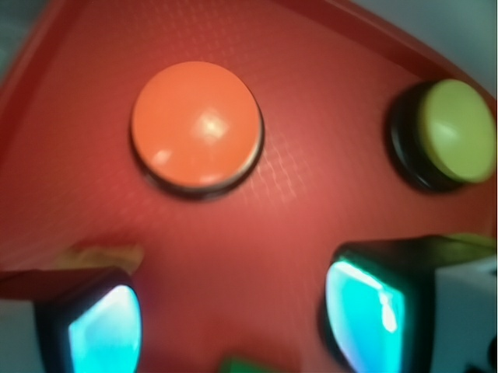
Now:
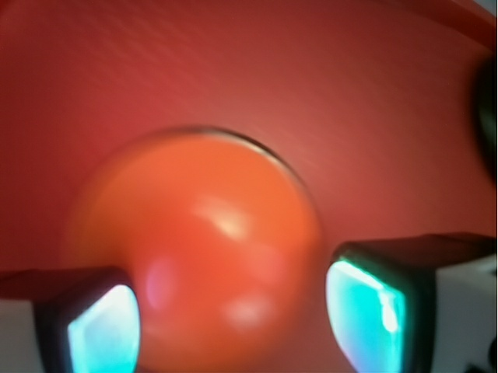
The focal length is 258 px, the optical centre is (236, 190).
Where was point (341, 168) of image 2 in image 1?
[298, 132]
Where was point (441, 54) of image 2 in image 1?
[389, 88]
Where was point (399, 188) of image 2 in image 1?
[331, 157]
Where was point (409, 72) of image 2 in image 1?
[361, 93]
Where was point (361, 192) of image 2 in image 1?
[306, 150]
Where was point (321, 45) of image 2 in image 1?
[310, 61]
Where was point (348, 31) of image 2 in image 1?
[329, 58]
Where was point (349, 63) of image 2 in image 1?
[324, 76]
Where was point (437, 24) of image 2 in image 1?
[393, 70]
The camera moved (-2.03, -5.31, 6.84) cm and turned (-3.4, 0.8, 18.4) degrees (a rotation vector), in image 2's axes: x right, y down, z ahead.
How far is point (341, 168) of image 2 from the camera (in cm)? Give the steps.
In image 1: (298, 132)
Lens distortion: small
With the camera's turn undone = (298, 132) rotated by (3.4, -0.8, -18.4) degrees = (271, 100)
Shift in x = 271 − 341 = -70 px
Pixels from centre = 271 − 236 = 35 px
Depth = (focal length × move right − pixels from centre × move ahead) / shift = (258 × (-2.03) − 35 × 6.84) / (-70) = (-523.74 − 239.4) / (-70) = -763.14 / (-70) = 10.9 cm
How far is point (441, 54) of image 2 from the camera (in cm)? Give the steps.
In image 1: (389, 88)
Lens distortion: too large to triangulate
Estimated depth ≈ 11.6 cm
